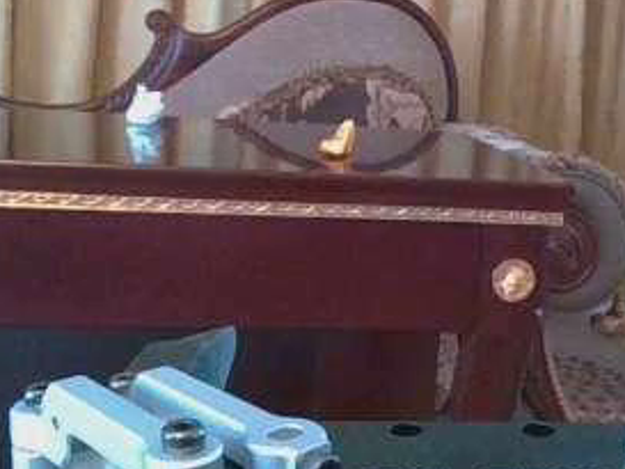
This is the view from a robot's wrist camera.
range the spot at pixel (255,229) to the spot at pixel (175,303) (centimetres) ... 10.1
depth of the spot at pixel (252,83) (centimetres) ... 234.5
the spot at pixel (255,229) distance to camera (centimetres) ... 84.7
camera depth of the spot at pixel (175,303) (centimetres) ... 86.1
